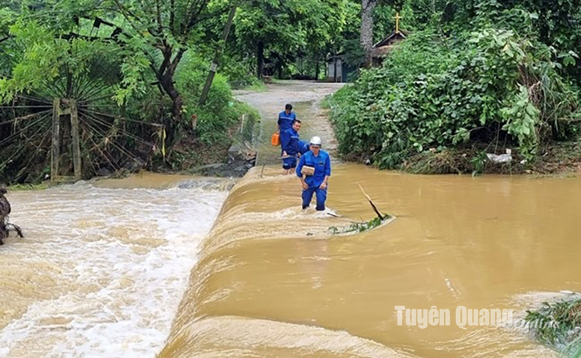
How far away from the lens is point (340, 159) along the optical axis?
15.2 m

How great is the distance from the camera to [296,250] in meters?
7.53

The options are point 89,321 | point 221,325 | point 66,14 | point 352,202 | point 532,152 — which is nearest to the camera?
point 221,325

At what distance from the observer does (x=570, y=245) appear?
24.6 feet

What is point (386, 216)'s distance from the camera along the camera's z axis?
8844mm

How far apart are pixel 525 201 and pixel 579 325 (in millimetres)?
5751

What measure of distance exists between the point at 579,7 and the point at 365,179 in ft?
25.3

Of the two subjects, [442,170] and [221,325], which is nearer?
[221,325]

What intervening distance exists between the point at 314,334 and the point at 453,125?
9.55 m

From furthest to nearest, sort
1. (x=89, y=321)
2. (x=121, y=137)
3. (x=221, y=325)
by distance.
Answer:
(x=121, y=137)
(x=89, y=321)
(x=221, y=325)

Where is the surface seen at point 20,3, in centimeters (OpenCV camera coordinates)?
(-840, -546, 1853)

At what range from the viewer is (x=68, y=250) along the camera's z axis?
8992 millimetres

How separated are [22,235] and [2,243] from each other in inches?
18.4

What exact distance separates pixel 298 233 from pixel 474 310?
3.34 m

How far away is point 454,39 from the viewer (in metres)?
16.5

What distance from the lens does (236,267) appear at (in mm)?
6953

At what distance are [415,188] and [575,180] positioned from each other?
3259mm

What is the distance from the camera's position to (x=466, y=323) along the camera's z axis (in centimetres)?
519

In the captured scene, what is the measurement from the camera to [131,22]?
15.4 m

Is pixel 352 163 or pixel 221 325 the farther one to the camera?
pixel 352 163

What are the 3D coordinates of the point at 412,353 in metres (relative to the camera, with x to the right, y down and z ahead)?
(0.95, 1.36, 4.62)

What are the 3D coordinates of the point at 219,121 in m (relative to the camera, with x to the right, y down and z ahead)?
(-2.29, -1.85, 19.23)

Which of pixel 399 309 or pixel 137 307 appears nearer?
pixel 399 309
